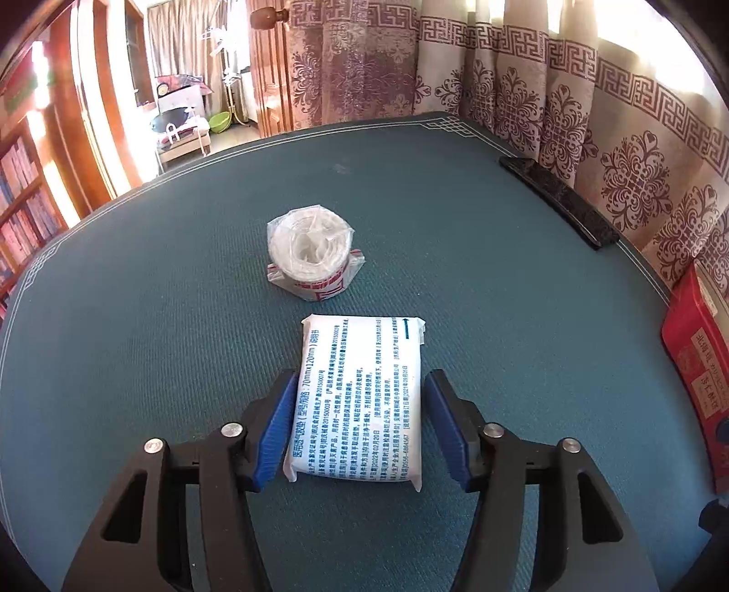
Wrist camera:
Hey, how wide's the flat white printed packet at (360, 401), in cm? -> 4.9 centimetres.
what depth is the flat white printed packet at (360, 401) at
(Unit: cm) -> 10.4 centimetres.
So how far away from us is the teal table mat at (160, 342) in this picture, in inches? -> 5.3 inches.
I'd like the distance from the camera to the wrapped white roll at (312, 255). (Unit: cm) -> 12.3 centimetres.
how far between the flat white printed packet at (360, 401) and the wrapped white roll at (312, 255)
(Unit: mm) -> 66 millimetres.
